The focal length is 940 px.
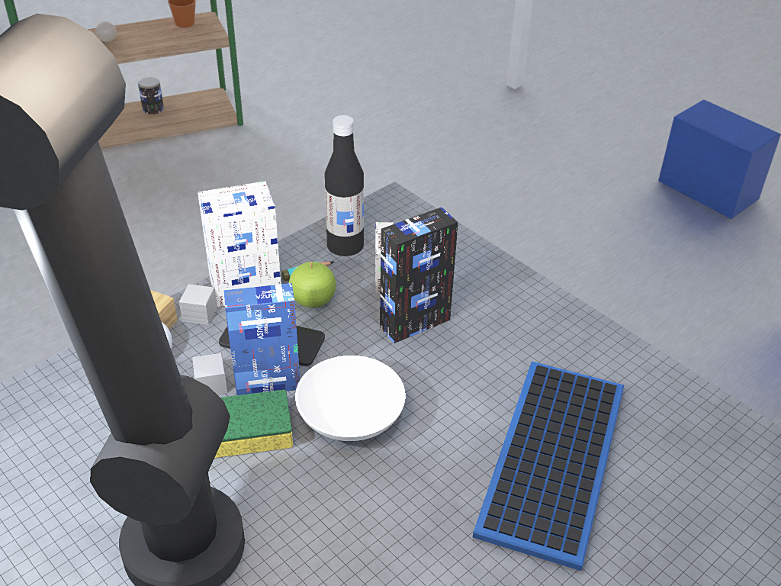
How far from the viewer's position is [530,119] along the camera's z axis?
334.1 centimetres

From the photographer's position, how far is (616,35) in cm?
385.0

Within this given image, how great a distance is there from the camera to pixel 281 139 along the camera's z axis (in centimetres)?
321.4

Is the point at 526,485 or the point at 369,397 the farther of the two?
the point at 369,397

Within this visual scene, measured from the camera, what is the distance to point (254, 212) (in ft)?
4.330

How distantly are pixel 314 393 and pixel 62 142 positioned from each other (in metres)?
0.647

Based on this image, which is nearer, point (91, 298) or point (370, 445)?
point (91, 298)

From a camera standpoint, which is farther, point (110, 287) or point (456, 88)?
point (456, 88)

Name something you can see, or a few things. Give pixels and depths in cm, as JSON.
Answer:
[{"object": "cube", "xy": [210, 371], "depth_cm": 125.5}]

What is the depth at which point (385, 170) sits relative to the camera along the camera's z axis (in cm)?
308.3

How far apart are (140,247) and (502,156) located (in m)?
1.222

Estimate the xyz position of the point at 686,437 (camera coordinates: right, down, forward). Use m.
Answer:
(0.388, 0.190, 1.236)

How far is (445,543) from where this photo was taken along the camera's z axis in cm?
110.8

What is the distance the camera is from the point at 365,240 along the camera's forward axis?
153.7 cm

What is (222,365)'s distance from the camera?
1.264 metres

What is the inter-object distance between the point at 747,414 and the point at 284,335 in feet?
2.066

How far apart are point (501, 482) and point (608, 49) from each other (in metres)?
2.960

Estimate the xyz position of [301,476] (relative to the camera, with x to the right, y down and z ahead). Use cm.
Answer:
(-11.1, 22.9, 117.7)
